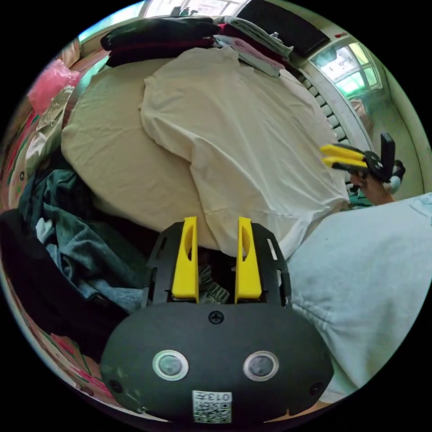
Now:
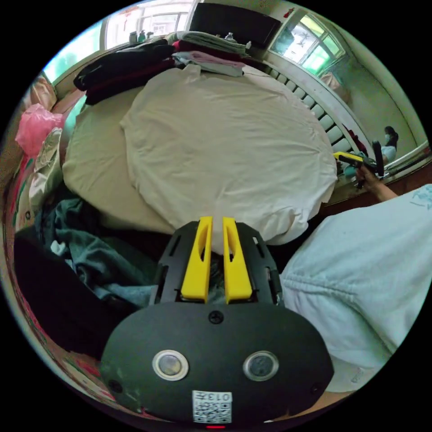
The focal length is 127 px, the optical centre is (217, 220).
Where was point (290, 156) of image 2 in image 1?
[306, 170]
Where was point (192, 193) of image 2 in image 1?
[203, 191]
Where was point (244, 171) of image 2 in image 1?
[261, 177]
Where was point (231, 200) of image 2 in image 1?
[242, 206]
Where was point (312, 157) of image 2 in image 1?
[325, 175]
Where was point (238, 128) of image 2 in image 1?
[262, 128]
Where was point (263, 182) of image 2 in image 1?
[278, 193]
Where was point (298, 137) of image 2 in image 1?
[316, 151]
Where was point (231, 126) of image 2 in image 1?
[256, 123]
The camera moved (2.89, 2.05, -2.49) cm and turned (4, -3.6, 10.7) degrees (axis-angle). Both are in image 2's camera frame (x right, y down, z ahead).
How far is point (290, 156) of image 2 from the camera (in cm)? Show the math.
In image 1: (306, 170)
Lens distortion: too large to triangulate
Depth by eye ≈ 32.0 cm
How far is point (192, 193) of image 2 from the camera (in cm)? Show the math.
In image 1: (203, 191)
Lens distortion: small
Without the rotation = (203, 191) rotated by (-4, 3.6, -10.7) degrees = (207, 203)
Disparity in x = 207 - 192 = 15 px
Pixels from centre = 207 - 217 = -10 px
Depth = (focal length · move right - pixels from centre · move ahead) / disparity = (127 · 2.89 - (-10) · (-2.49)) / 15 = (367.03 - 24.9) / 15 = 342.13 / 15 = 22.8 cm
